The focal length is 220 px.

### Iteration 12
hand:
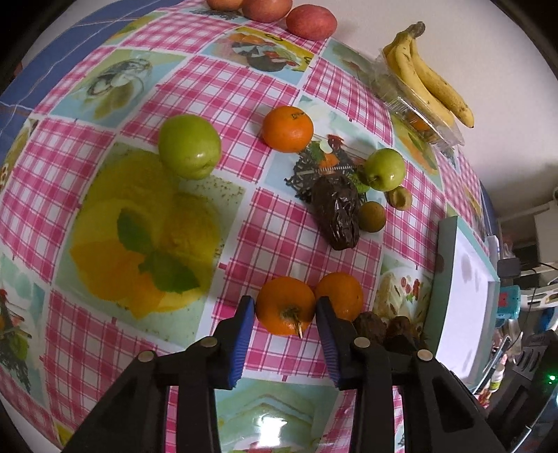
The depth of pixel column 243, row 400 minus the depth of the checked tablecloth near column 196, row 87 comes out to -2 centimetres.

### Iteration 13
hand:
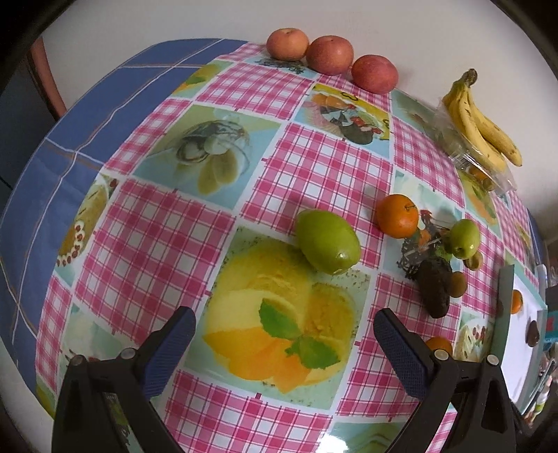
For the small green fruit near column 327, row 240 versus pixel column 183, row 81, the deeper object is pixel column 183, row 81.
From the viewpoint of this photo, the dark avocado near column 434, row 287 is 14 centimetres away.
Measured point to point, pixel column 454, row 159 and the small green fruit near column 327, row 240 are 29 centimetres apart.

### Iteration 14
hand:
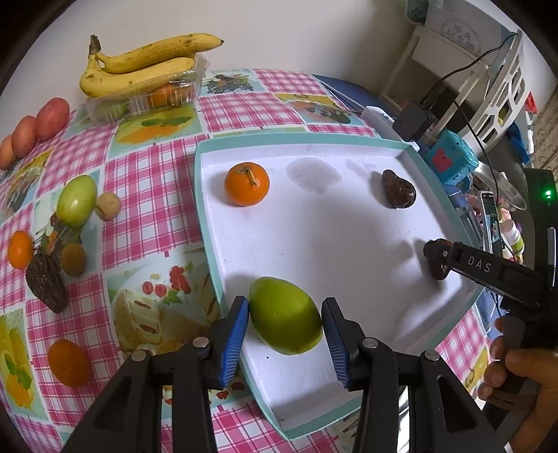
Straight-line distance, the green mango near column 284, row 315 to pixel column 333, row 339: 3 centimetres.
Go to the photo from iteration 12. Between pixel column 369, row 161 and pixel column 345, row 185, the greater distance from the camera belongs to pixel column 369, row 161.
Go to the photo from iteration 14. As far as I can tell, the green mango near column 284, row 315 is 10 centimetres from the camera.
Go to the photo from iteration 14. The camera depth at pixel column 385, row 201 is 22 centimetres.
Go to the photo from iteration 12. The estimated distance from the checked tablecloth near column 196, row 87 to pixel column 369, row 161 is 17 centimetres.
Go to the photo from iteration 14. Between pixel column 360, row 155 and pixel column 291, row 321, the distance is 23 centimetres.
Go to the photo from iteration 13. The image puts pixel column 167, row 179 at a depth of 16 centimetres.
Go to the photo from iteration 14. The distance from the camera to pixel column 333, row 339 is 9 centimetres.
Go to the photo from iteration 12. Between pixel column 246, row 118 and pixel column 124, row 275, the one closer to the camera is pixel column 124, row 275.
